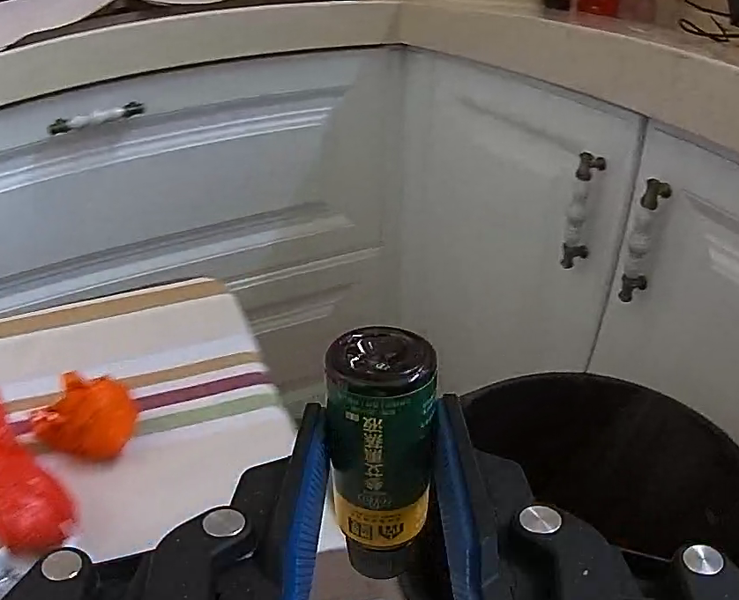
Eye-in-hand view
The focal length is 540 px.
is there a small dark green bottle here
Reply YES or NO.

YES

